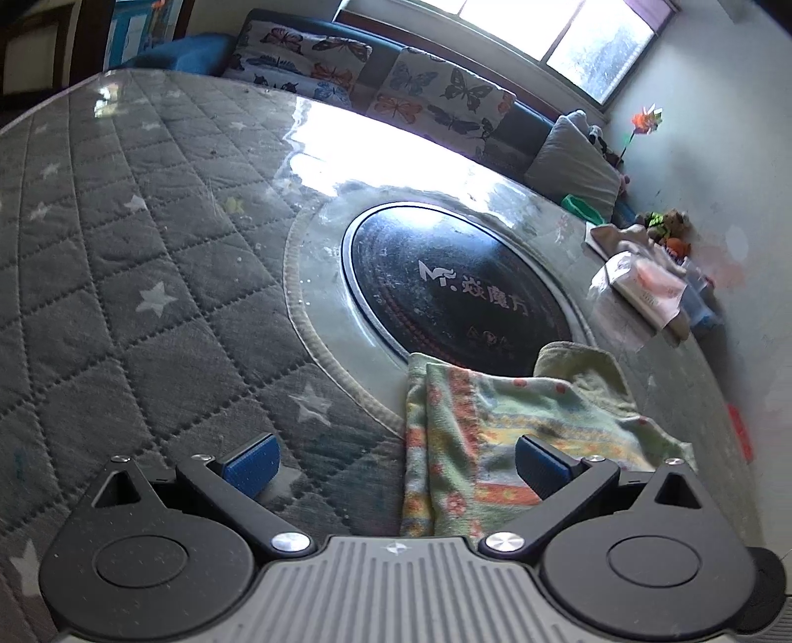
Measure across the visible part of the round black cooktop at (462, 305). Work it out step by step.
Real span ≈ 18.6 cm
Edge pixels: (350, 226), (536, 358)
Span in the image = √((536 - 350)² + (358 - 226)²) = 228 px
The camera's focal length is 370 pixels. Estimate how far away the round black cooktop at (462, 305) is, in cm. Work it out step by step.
Depth = focal length · real span / span in the image = 370 · 18.6 / 228 = 30.2 cm
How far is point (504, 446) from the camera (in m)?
0.187
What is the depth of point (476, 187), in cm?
46.1
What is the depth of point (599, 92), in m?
2.038
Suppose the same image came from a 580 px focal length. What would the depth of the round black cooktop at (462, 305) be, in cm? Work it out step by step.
Depth = focal length · real span / span in the image = 580 · 18.6 / 228 = 47.3 cm
